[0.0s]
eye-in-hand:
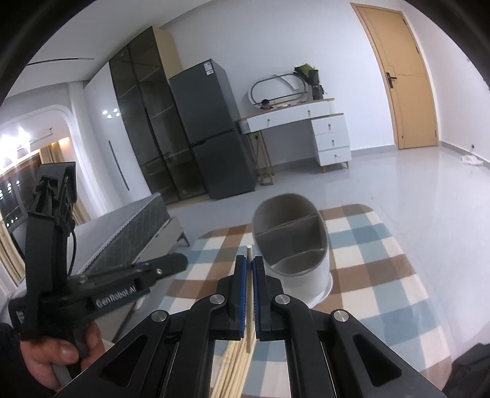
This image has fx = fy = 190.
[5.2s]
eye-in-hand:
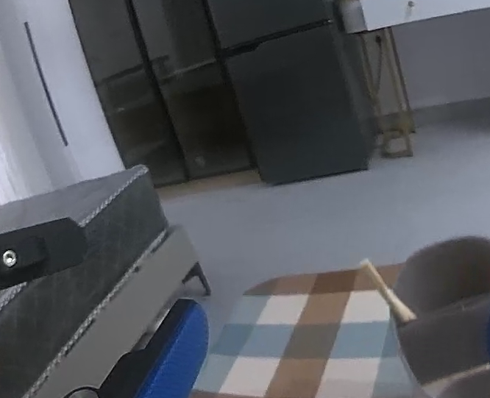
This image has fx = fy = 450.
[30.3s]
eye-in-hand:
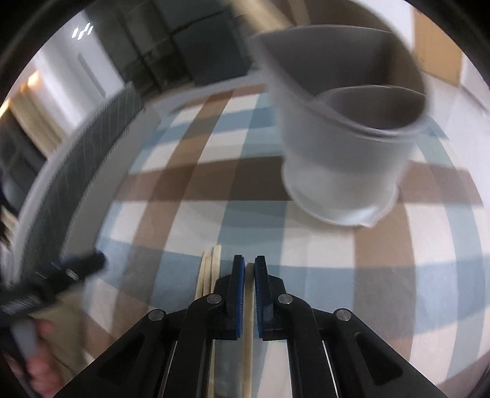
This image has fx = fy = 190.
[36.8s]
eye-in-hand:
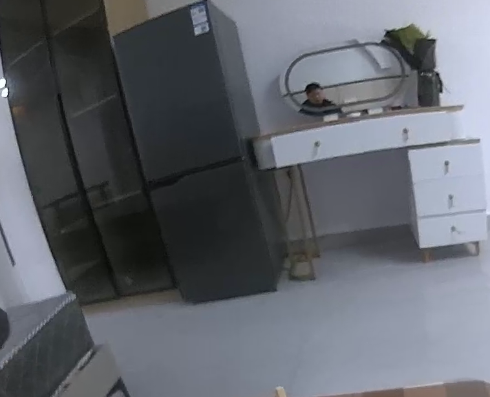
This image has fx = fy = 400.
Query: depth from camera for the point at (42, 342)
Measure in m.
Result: 0.94
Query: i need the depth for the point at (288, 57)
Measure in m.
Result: 2.05
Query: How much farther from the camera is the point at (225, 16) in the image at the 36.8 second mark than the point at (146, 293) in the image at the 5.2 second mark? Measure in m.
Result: 0.73
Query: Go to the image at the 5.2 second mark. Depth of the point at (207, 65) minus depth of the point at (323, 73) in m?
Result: 0.26
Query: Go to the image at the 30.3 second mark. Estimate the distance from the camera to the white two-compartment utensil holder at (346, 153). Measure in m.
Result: 0.08
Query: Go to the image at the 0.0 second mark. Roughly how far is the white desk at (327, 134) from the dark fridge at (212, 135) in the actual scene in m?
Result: 1.06
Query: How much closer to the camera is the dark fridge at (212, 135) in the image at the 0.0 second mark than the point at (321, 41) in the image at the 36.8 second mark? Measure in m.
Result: 0.37
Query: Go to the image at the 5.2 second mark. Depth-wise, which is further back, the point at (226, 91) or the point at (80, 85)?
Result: point at (80, 85)
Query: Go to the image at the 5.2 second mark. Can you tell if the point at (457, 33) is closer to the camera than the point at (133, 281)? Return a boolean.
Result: False
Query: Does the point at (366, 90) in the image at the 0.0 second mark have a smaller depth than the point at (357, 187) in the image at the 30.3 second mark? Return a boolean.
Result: False
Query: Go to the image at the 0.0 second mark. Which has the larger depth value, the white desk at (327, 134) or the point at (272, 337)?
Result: white desk at (327, 134)
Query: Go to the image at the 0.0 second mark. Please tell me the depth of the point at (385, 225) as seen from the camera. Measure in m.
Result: 0.85
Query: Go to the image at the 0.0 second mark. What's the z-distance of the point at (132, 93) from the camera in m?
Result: 1.53
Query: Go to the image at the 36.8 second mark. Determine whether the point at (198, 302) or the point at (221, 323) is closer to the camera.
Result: point at (221, 323)
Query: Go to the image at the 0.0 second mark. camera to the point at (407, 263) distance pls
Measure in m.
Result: 0.27
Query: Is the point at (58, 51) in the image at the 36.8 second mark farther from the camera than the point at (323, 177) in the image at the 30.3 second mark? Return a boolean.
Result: True
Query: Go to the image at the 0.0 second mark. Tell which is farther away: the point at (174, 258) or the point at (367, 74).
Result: point at (367, 74)
